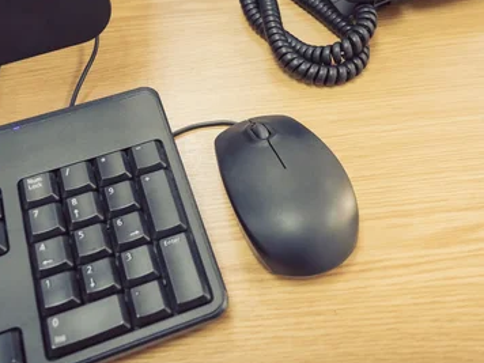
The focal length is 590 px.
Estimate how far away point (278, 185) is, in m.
0.345
